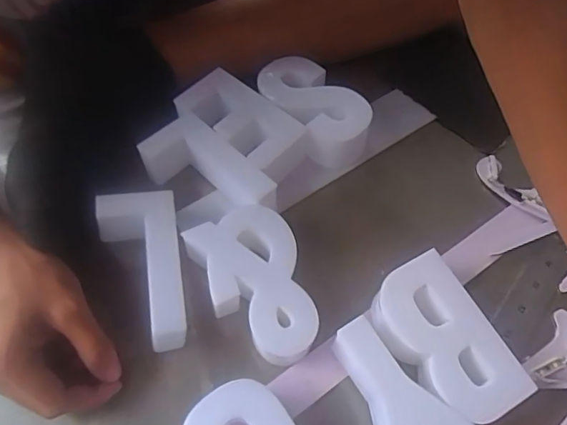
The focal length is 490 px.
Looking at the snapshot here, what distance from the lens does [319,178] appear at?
1.466ft

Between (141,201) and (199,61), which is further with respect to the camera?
(199,61)

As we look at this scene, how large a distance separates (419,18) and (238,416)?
0.397m

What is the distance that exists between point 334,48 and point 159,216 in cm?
25.8

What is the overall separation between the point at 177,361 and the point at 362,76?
0.319 meters

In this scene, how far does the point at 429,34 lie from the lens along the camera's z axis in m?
0.484

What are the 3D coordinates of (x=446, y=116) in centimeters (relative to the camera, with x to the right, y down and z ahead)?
(16.1, -9.6, 47.7)

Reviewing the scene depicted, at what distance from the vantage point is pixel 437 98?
482 mm

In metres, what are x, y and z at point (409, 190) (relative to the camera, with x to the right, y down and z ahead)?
(0.120, -0.022, 0.466)

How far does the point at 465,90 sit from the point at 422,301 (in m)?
0.234

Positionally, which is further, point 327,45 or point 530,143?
point 327,45

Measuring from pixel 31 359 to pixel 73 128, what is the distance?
19.9cm

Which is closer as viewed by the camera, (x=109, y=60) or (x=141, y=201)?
(x=141, y=201)

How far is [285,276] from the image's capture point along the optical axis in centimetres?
35.7

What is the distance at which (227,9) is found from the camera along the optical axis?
46.4 cm

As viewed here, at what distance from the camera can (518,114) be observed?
0.950 feet

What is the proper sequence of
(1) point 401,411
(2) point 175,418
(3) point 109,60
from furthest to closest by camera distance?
1. (3) point 109,60
2. (2) point 175,418
3. (1) point 401,411

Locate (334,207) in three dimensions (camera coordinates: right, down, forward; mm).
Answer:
(47, -6, 447)

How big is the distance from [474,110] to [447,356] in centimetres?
24.9

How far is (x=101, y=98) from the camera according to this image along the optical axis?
456 mm

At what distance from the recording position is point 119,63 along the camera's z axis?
471mm

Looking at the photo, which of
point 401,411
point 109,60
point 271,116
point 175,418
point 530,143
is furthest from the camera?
point 109,60

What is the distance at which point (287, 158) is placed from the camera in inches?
17.64
